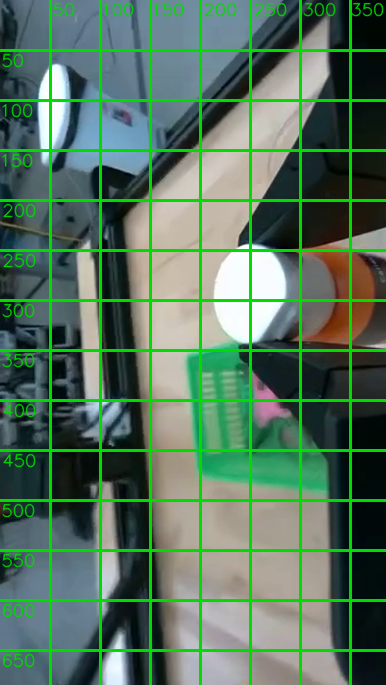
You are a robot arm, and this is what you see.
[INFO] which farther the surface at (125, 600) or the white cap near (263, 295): the surface at (125, 600)
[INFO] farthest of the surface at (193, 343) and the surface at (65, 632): the surface at (65, 632)
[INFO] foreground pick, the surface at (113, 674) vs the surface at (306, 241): the surface at (306, 241)
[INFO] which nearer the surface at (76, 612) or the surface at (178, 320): the surface at (178, 320)
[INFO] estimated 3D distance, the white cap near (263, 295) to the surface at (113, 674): 0.693 metres
